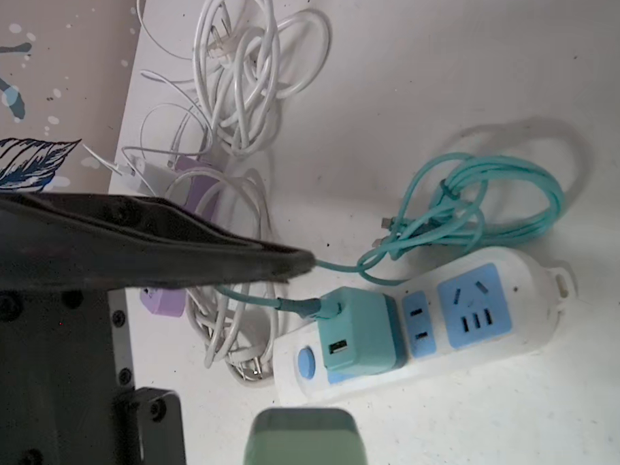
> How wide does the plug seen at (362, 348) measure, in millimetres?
It's about 46 millimetres across.
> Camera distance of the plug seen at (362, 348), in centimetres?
Around 23.4 centimetres.
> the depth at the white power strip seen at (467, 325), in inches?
Depth: 9.3 inches.
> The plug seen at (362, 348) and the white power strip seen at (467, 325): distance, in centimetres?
They're about 5.6 centimetres apart.
